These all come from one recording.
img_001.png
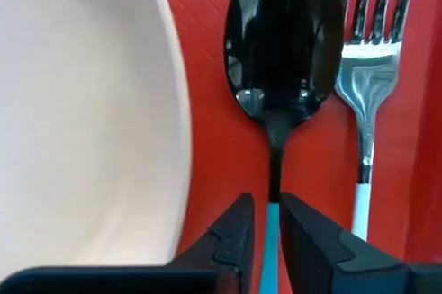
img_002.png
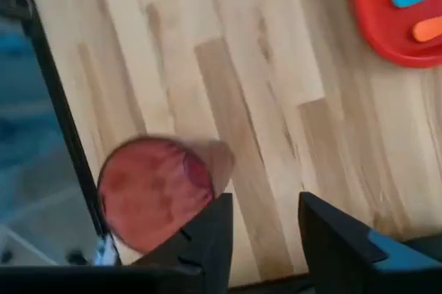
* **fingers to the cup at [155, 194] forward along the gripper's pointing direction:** 99 millimeters
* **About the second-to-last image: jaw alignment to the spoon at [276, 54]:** right: 2 millimeters, then up: 53 millimeters
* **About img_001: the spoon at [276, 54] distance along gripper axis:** 15 millimeters
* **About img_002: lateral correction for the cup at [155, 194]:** left
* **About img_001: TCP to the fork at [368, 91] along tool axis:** 18 millimeters
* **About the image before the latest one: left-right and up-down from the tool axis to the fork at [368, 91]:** right: 38 millimeters, then up: 39 millimeters
